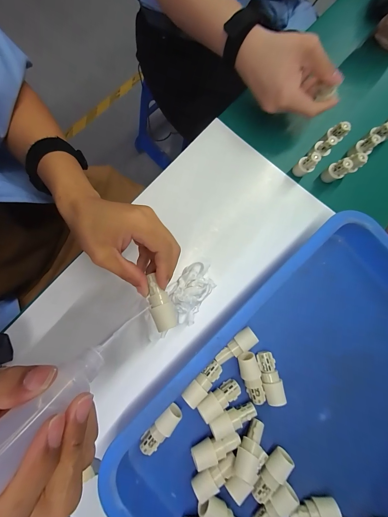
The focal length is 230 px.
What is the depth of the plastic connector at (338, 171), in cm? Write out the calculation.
Edge pixels: (320, 179), (353, 163)
Physical size ≈ 5.4 cm
Apparent size = √((353 − 320)² + (179 − 163)²) = 37 px
Depth = focal length × physical size ÷ apparent size = 230 × 5.4 ÷ 37 = 33.6 cm
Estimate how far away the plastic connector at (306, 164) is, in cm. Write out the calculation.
Edge pixels: (318, 152), (295, 177)
Physical size ≈ 4.8 cm
Apparent size = √((318 − 295)² + (177 − 152)²) = 34 px
Depth = focal length × physical size ÷ apparent size = 230 × 4.8 ÷ 34 = 32.5 cm
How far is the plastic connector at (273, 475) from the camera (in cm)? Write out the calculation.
Edge pixels: (286, 452), (257, 502)
Physical size ≈ 6.4 cm
Apparent size = √((286 − 257)² + (502 − 452)²) = 58 px
Depth = focal length × physical size ÷ apparent size = 230 × 6.4 ÷ 58 = 25.4 cm
